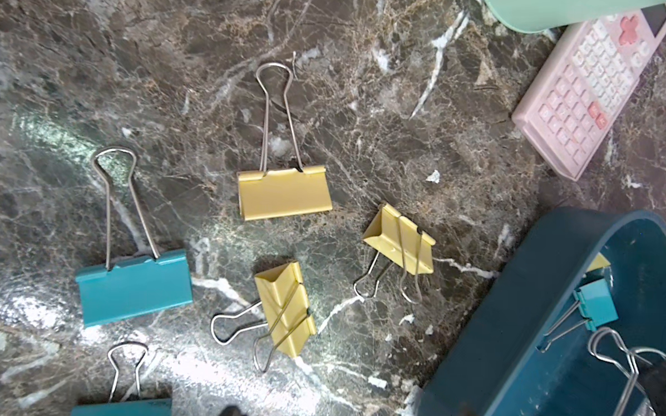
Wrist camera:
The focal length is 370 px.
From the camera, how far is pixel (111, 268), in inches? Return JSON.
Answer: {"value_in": 7.7}
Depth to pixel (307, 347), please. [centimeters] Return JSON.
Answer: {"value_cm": 25.5}
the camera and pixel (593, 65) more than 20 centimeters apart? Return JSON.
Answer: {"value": true}
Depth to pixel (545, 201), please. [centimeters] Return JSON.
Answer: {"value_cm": 30.4}
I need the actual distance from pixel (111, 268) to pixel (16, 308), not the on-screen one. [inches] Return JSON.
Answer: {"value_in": 1.9}
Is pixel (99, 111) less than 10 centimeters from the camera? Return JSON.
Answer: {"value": false}
